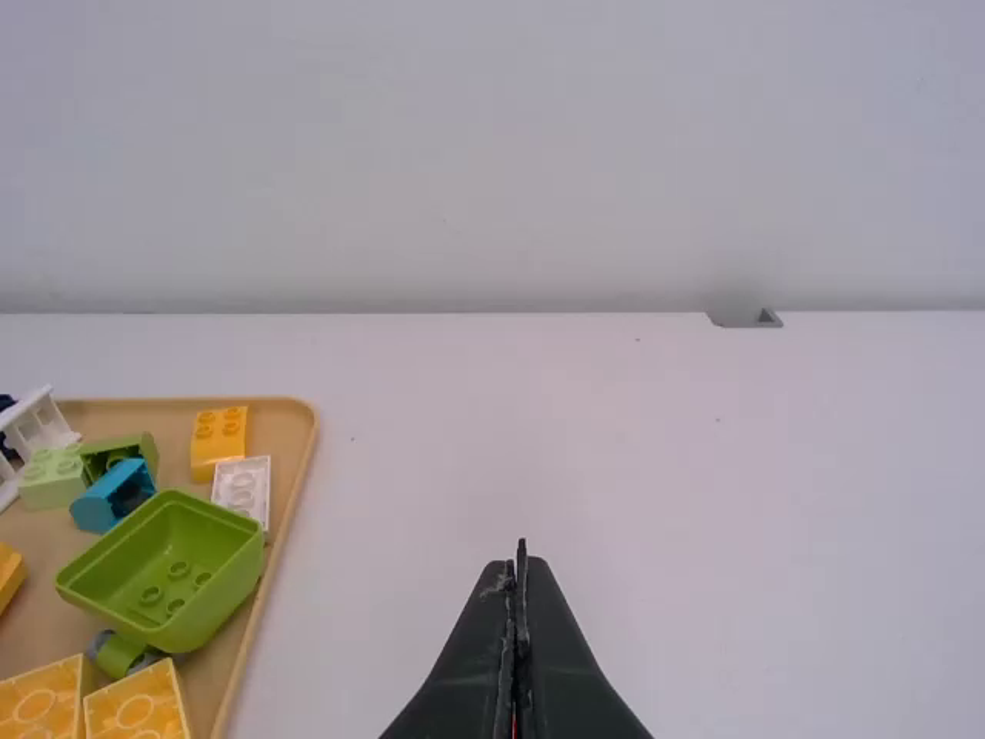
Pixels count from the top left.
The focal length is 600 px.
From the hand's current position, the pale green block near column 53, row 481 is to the left.
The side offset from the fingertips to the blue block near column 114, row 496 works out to 8.5 inches left.
